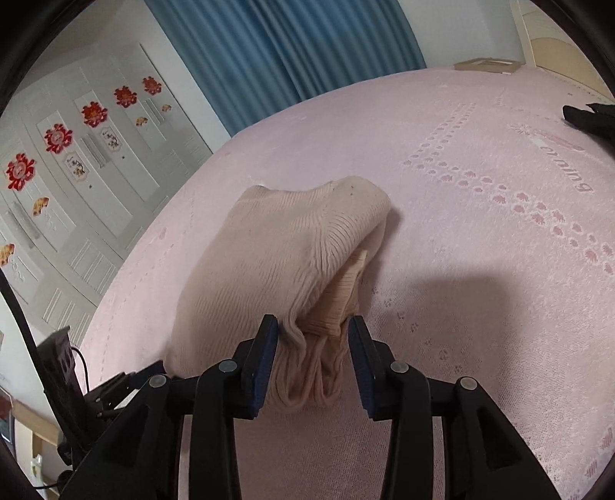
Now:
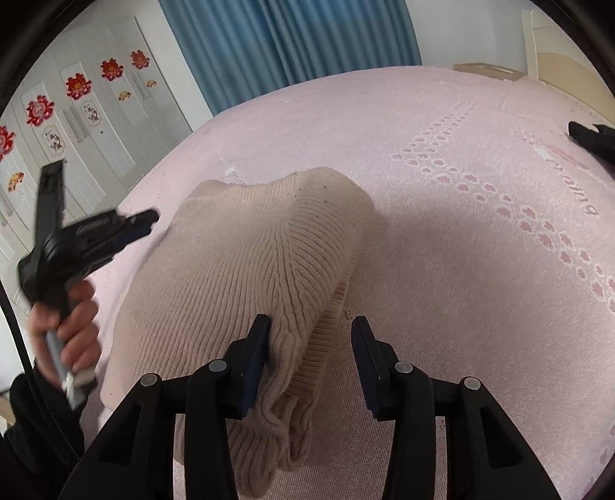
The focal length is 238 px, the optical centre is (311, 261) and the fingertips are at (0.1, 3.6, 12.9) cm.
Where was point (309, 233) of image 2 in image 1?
[340, 230]
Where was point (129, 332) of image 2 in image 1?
[191, 313]
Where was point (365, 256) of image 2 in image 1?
[383, 247]
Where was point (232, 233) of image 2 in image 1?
[279, 231]
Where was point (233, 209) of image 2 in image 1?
[278, 211]
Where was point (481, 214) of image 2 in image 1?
[479, 203]
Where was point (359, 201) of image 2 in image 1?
[379, 202]
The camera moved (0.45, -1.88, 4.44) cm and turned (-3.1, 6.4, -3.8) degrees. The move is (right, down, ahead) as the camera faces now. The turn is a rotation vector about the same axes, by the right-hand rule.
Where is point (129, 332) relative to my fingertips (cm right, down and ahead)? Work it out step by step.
Same point in image 1: (191, 313)
Lens distortion: too large to triangulate
Depth by eye ≈ 13.0 cm
Right of the camera ≈ -13.3 cm
Down from the camera ≈ 5.1 cm
Offset = (right, down, depth) - fingertips = (-13.3, 5.1, 13.0) - (0.1, 3.6, 12.9) = (-13.4, 1.5, 0.1) cm
Would the fingertips close on that exact spot? no
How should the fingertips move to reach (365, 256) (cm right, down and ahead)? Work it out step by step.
Same point in image 1: (383, 247)
Lens distortion: small
Corrected for the turn = (383, 247) rotated by (3.1, -6.4, 3.8) degrees = (356, 238)
Shift in y = 238 - 256 = -18 px
Pixels from centre = 238 - 261 = -23 px
Depth = (focal length × move down - pixels from centre × move ahead) / shift = (238 × (-1.88) - (-23) × 4.44) / (-18) = (-447.44 - (-102.12)) / (-18) = -345.32 / (-18) = 19.2 cm
Right of the camera = (x - centre x) × depth / focal length = (365 - 311) × 19.2 / 238 = 4.4 cm
Down from the camera = (y - centre y) × depth / focal length = (256 - 261) × 19.2 / 238 = -0.4 cm
Offset = (right, down, depth) - fingertips = (4.4, -0.4, 19.2) - (0.1, 3.6, 12.9) = (4.3, -4.0, 6.3) cm
Would the fingertips close on that exact spot? no
